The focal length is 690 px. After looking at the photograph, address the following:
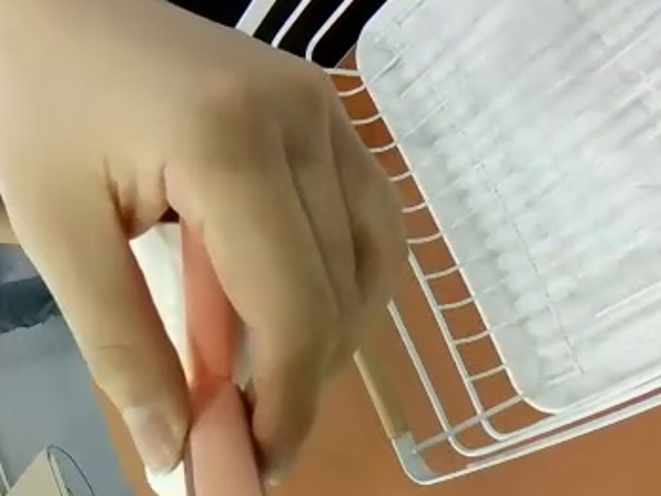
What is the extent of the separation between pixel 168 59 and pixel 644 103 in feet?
1.05

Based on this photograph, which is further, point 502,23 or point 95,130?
point 502,23

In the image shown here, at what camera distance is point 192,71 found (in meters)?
0.16

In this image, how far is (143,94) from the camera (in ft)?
0.54

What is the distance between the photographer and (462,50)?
0.48 metres

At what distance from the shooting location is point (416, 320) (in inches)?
21.35

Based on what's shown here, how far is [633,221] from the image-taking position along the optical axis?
40.0 cm

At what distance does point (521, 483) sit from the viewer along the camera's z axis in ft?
1.57

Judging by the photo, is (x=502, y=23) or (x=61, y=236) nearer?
(x=61, y=236)

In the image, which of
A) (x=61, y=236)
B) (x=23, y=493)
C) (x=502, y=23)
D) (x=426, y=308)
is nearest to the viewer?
(x=61, y=236)

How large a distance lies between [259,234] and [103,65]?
6.0cm

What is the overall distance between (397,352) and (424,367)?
0.178 feet

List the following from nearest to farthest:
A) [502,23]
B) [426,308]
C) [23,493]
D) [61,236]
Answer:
[61,236], [502,23], [426,308], [23,493]

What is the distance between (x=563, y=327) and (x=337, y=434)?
10.35 inches

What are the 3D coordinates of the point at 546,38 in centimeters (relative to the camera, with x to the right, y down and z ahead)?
(14.4, -14.0, 42.9)

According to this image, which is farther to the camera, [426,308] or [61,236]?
[426,308]

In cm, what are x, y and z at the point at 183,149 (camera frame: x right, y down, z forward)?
(-3.5, -2.4, 16.2)

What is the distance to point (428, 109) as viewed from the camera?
1.655ft

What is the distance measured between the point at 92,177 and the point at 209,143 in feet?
0.11

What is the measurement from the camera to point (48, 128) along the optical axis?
0.551ft

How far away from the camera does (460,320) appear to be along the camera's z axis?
20.15 inches

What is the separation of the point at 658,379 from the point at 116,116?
1.178 ft

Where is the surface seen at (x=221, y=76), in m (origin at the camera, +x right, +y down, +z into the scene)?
(-0.026, -0.042, 0.164)
